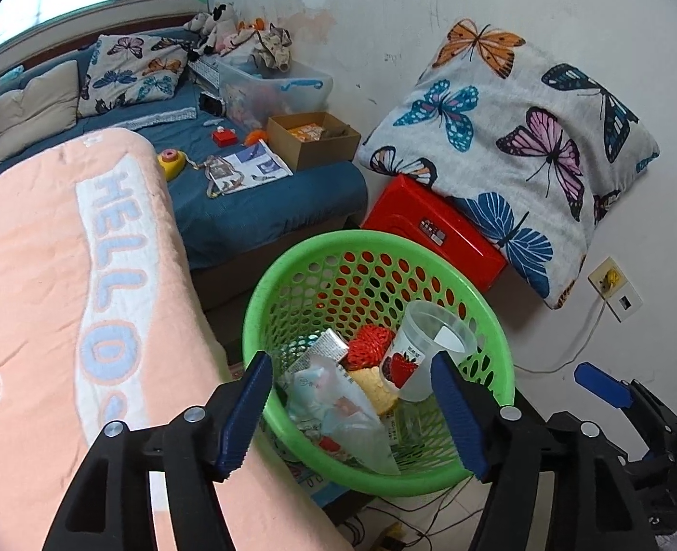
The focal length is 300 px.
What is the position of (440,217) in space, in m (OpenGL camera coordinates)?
(0.184, 0.105, -0.509)

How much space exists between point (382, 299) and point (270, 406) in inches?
9.56

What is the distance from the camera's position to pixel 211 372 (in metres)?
0.192

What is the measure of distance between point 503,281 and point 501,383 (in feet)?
1.995

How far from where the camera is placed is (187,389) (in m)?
0.178

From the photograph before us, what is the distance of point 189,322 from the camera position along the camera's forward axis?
8.36 inches

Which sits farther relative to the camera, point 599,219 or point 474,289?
point 599,219

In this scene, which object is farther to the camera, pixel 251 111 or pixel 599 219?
pixel 251 111

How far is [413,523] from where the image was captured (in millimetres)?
633

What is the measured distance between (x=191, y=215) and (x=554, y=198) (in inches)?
32.22

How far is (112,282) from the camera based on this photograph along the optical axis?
20.8 centimetres

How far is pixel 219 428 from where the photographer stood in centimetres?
6.8

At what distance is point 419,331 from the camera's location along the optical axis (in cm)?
28.1

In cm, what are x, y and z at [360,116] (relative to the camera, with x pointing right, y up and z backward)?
(7.3, 55.8, -93.3)

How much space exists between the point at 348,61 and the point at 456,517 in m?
1.583

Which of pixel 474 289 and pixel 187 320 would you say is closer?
pixel 187 320

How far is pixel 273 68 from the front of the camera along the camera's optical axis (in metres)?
1.036
